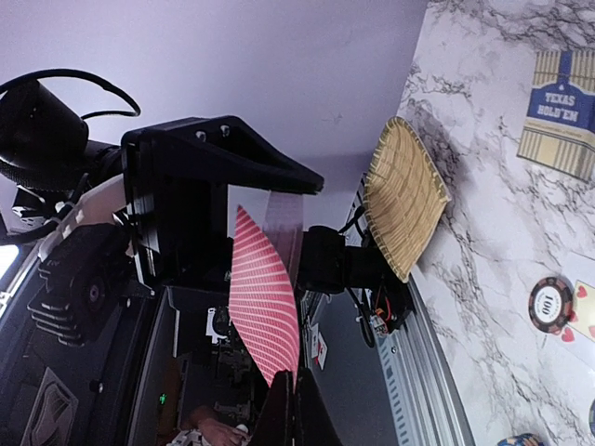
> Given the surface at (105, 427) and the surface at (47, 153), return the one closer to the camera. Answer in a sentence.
Of the surface at (105, 427) and the surface at (47, 153), the shallower in depth is the surface at (47, 153).
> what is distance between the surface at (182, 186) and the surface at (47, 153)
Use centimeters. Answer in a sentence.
The distance separating the surface at (182, 186) and the surface at (47, 153) is roughly 9.3cm.
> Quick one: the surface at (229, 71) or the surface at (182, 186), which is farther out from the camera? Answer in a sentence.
Seen from the camera, of the surface at (182, 186) and the surface at (229, 71) the further one is the surface at (229, 71).
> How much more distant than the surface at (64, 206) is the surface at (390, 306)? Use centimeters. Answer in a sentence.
Along the optical axis, the surface at (390, 306) is offset behind the surface at (64, 206) by 28.6cm.
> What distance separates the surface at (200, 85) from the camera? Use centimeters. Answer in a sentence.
Judging by eye, the surface at (200, 85) is 50.5cm from the camera.
